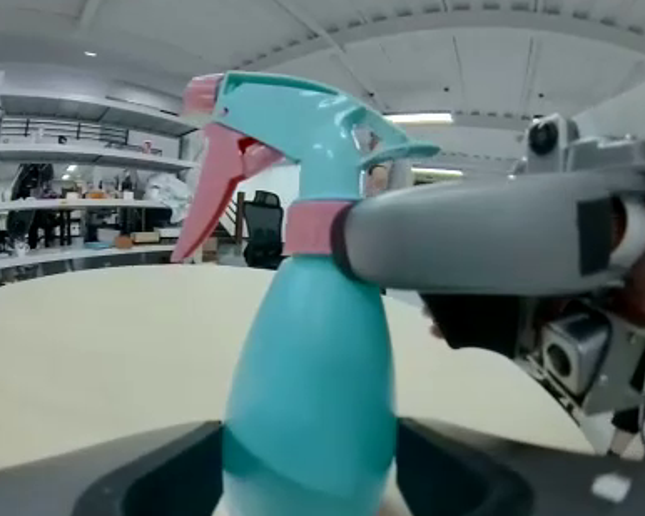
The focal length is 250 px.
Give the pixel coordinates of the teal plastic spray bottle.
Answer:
(308, 406)

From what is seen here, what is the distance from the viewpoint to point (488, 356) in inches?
12.81

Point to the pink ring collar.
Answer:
(308,226)

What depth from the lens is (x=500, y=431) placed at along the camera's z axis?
0.174 m

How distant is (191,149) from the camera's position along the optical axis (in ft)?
8.311

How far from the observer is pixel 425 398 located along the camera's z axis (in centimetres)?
22.7

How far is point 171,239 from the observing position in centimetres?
226.0

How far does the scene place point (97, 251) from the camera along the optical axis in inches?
65.23

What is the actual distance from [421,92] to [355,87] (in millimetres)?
887

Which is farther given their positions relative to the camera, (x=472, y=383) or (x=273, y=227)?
(x=273, y=227)

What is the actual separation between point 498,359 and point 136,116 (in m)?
2.902

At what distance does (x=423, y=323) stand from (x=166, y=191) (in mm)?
2502

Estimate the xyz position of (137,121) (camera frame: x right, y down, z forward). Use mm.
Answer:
(-1734, -1394, 1993)

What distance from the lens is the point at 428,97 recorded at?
124.15 inches

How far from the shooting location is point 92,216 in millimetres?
3234

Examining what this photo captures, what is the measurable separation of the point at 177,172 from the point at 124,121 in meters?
0.827

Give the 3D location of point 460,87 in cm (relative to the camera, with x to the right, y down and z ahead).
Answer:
(171.4, -217.2, 274.2)
